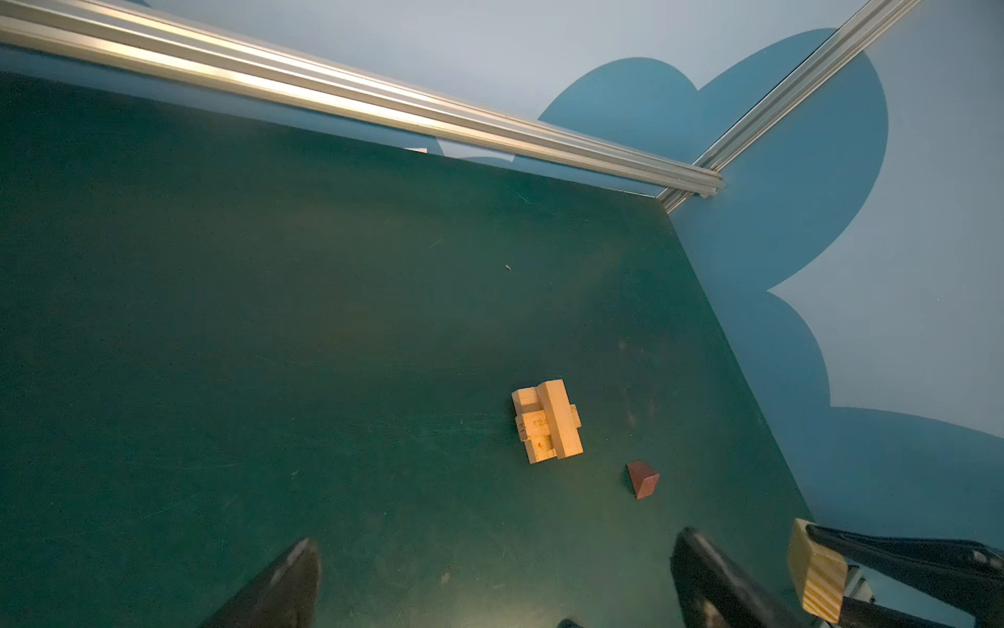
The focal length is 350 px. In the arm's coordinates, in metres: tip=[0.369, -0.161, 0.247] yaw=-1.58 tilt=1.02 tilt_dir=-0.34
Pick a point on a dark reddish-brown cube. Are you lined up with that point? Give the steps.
Dark reddish-brown cube: pixel (643, 476)
Where the gripper would land if it went straight down: (355, 548)
Offset right in the picture ≈ 0.317 m
Offset up in the picture ≈ 0.066 m
Picture right, in the arm's axes = (cos(yaw), sin(yaw)) = (cos(-1.58), sin(-1.58)) = (-0.009, -1.000)
Picture up, in the arm's axes = (-sin(yaw), cos(yaw)) = (1.000, -0.009)
Move = offset right * picture right + offset up * picture up = 0.317 * (-0.009, -1.000) + 0.066 * (1.000, -0.009) = (0.063, -0.318) m
Target = tip + move = (0.369, -0.161) + (0.063, -0.318) = (0.432, -0.479) m
Length of the move = sqrt(0.063^2 + (-0.318)^2) = 0.324 m
Lined up (within 0.02 m)? 0.324 >= 0.02, so no
